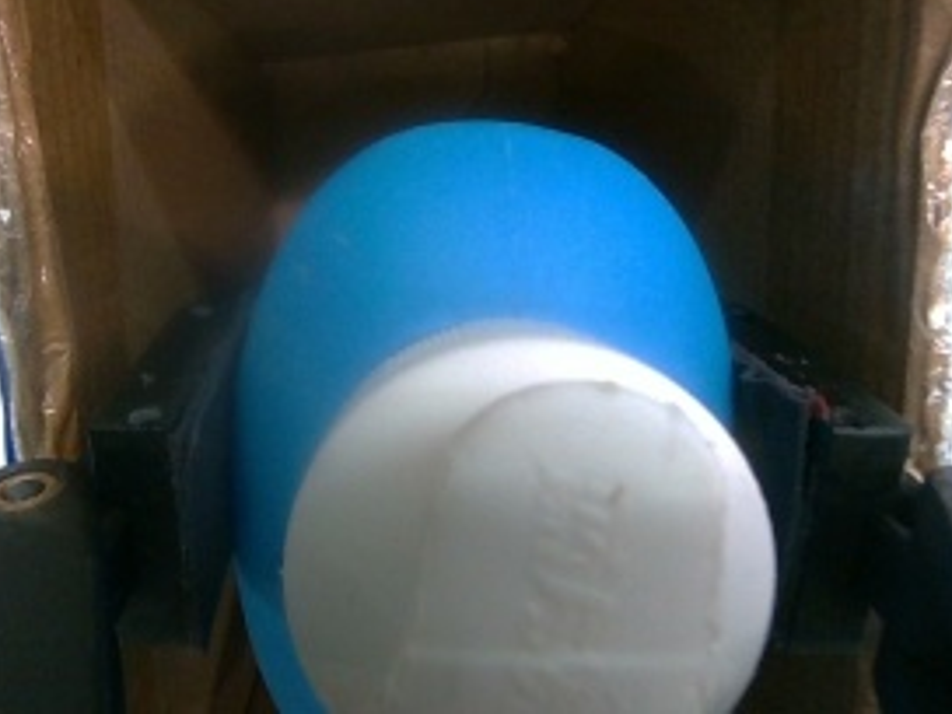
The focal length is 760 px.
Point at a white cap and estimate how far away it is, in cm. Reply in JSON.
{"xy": [526, 565], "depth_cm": 5.7}
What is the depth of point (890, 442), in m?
0.065
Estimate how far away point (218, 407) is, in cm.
7.8
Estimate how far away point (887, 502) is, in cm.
6.8
